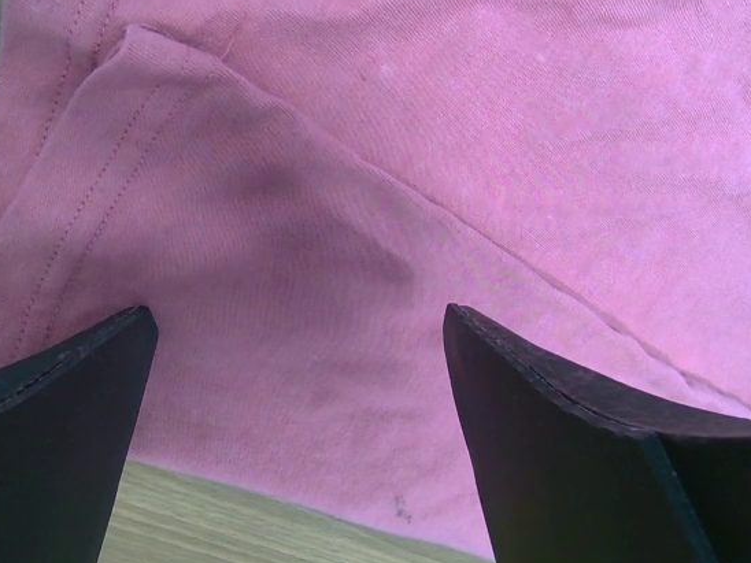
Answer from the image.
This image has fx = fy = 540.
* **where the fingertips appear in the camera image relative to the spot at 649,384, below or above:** Above.
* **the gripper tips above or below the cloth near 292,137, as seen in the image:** Below.
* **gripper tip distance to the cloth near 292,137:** 4.9cm.
